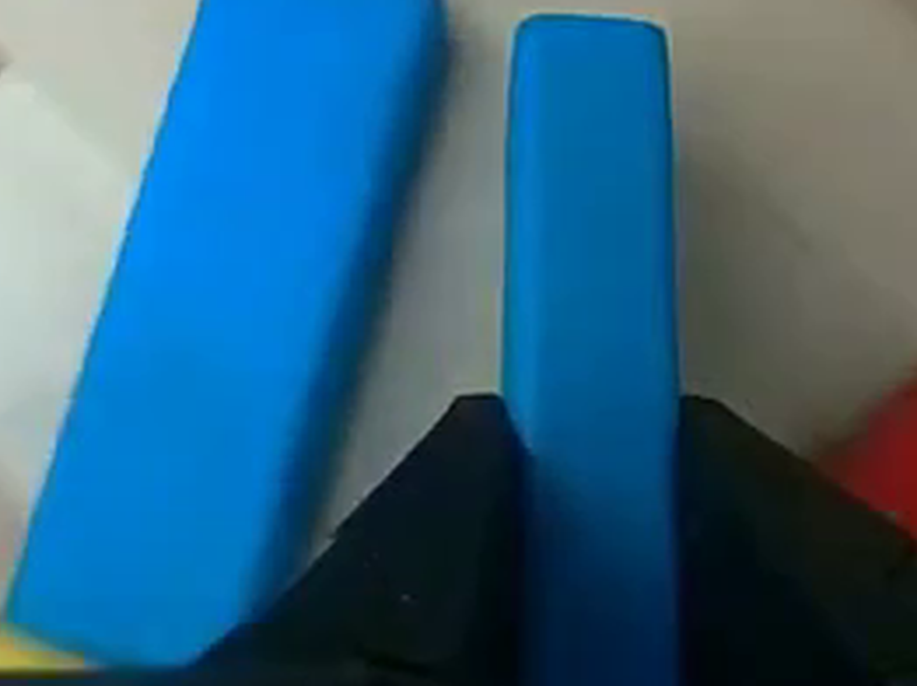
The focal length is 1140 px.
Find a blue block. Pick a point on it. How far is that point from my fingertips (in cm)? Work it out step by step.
Where the fingertips would meet: pixel (591, 454), depth ≈ 11.0 cm
Blue block: pixel (239, 302), depth ≈ 11.1 cm
Ahead = object depth - fingertip depth = 11.1 - 11.0 = 0.1 cm
Right of the fingertips ≈ -3.4 cm
Down from the fingertips ≈ -1.4 cm
Total distance = √(ahead² + right² + down²) = √(0.1² + (-3.4)² + (-1.4)²) = 3.7 cm
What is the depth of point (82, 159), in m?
0.128
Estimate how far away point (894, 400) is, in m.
0.122
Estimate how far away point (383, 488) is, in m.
0.083
